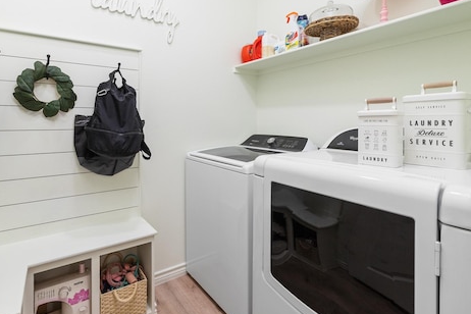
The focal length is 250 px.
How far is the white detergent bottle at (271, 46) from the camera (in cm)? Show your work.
Endpoints: (270, 33), (264, 58)
Actual size: about 19.9 cm
Size in the image = sqrt((270 - 264)^2 + (58 - 33)^2) = 26 px
Distance from the camera = focal length * actual size / size in the image = 250 * 19.9 / 26 = 191.3 cm
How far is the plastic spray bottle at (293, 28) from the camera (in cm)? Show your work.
Endpoints: (291, 11), (292, 48)
Actual size: about 26.4 cm
Size in the image = sqrt((292 - 291)^2 + (48 - 11)^2) = 37 px
Distance from the camera = focal length * actual size / size in the image = 250 * 26.4 / 37 = 178.4 cm
